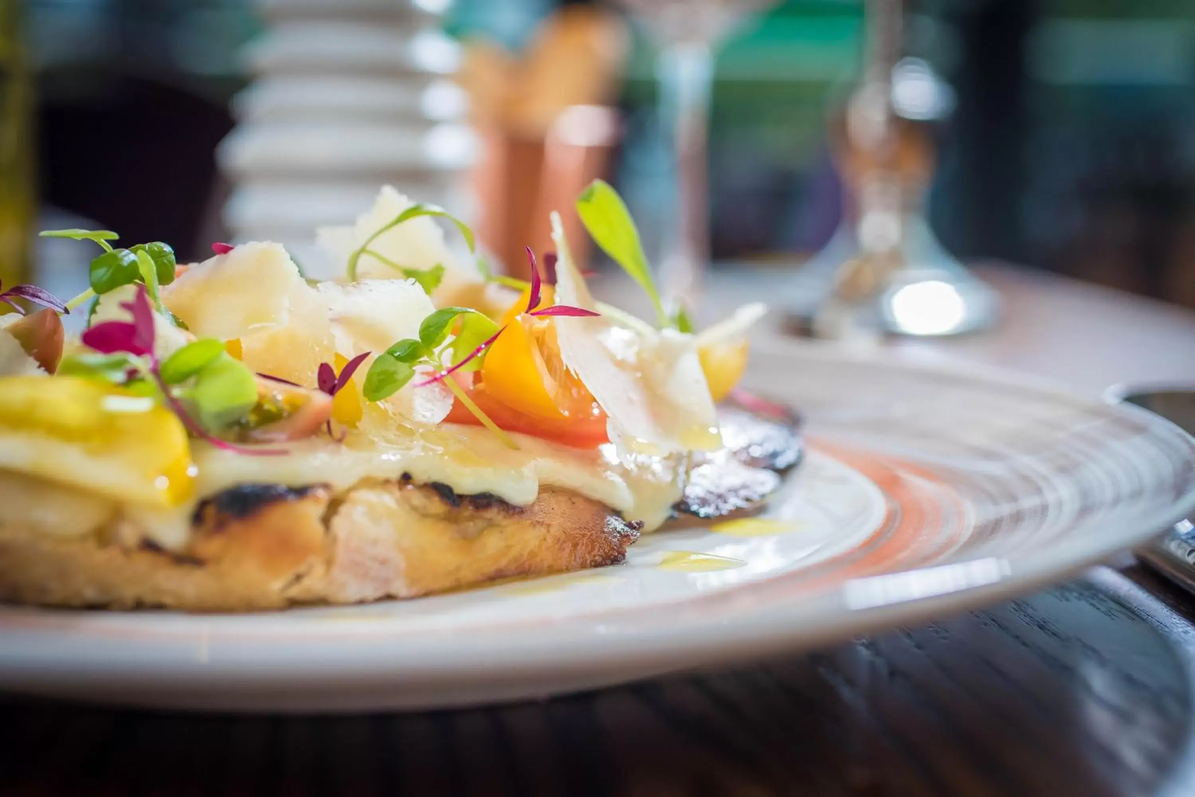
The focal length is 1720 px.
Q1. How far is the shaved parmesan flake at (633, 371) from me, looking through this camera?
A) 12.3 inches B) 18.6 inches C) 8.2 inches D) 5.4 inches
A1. A)

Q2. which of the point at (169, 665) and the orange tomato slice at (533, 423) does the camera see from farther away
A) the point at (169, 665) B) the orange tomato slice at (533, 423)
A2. B)

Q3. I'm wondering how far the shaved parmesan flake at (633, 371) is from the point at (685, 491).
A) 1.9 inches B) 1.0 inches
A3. B)

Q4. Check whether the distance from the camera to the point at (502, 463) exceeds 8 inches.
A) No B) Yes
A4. B)

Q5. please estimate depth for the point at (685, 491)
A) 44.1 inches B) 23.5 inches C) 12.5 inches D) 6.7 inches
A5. C)

